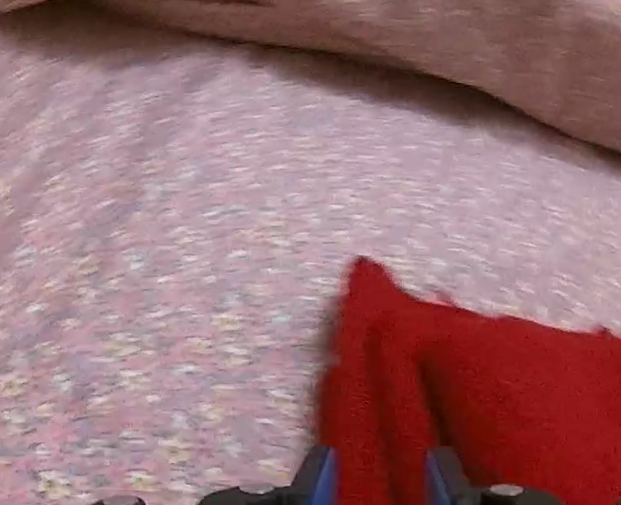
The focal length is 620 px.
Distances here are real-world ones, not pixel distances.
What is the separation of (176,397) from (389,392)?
0.089 m

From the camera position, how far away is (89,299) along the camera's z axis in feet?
0.855

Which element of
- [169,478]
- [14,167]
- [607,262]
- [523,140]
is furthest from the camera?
[523,140]

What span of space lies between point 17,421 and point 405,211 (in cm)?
24.2

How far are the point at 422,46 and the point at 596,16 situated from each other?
130 mm

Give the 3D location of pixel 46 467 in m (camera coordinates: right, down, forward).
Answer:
(-0.100, 0.077, 0.205)

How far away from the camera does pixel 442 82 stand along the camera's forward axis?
475 mm

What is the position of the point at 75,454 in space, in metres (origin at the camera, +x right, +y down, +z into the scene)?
(-0.090, 0.073, 0.212)

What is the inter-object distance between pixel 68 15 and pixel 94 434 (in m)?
0.307

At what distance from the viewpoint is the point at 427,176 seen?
39.0cm

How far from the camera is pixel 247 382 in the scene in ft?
0.849

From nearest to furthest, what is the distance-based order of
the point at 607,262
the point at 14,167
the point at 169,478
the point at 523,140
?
the point at 169,478 → the point at 14,167 → the point at 607,262 → the point at 523,140

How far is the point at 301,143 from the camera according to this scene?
0.373 meters

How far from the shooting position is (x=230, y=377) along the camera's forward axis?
258 mm

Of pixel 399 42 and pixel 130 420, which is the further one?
pixel 399 42

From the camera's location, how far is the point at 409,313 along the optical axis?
289 millimetres

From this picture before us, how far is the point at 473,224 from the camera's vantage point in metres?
0.373

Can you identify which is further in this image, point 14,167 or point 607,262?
point 607,262

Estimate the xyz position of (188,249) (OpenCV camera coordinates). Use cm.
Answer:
(-5.9, -0.2, 29.6)

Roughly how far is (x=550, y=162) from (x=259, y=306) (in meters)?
0.284

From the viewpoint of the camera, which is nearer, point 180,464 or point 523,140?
point 180,464

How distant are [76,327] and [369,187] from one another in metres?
0.191

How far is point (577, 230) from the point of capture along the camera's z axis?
0.404 metres
